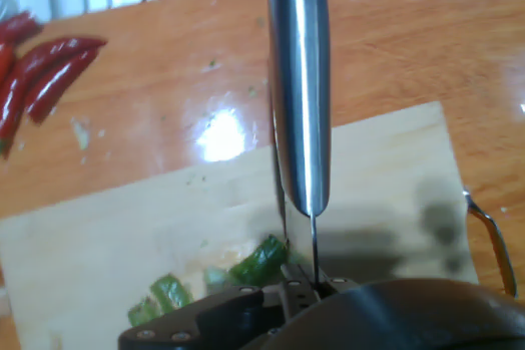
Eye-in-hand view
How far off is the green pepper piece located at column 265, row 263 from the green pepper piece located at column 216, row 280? 3.6 centimetres.
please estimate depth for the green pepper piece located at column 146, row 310 32.4 centimetres.
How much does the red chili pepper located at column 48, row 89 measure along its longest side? 5.8 centimetres.
